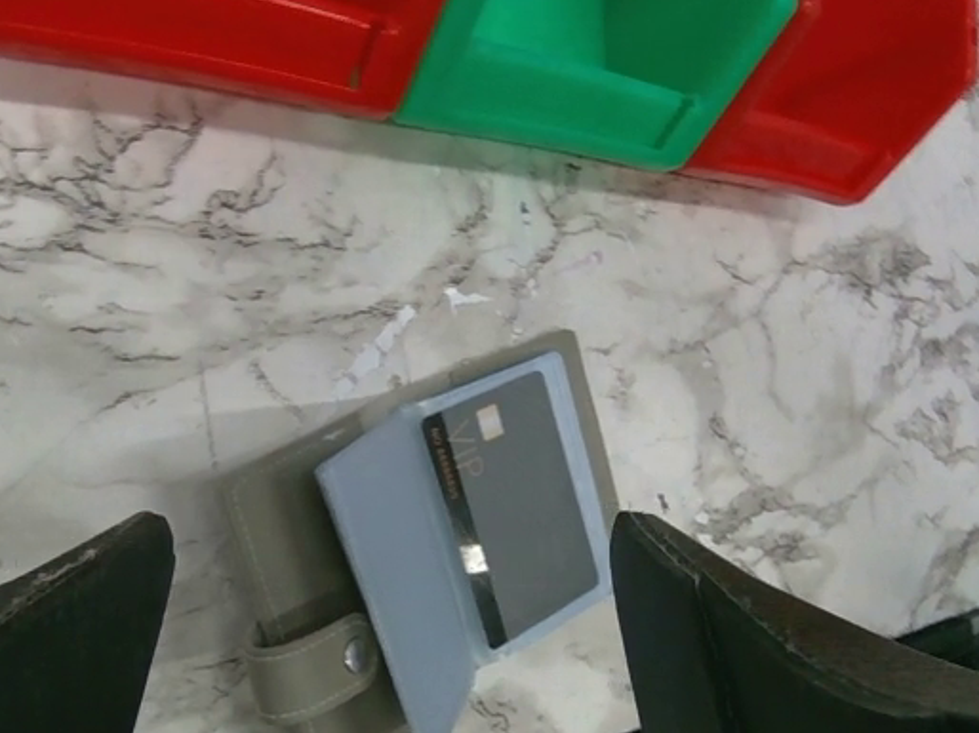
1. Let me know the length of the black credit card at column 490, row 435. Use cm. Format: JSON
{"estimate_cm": 8.4}
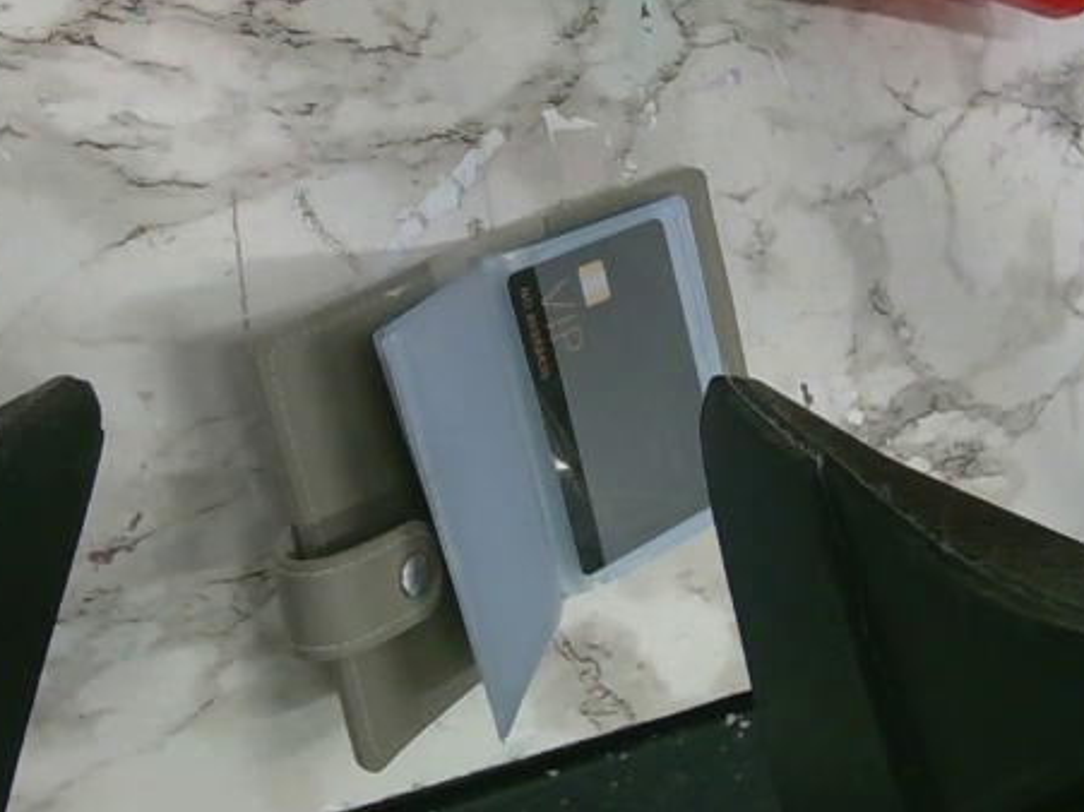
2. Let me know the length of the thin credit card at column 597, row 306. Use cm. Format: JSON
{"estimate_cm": 8.5}
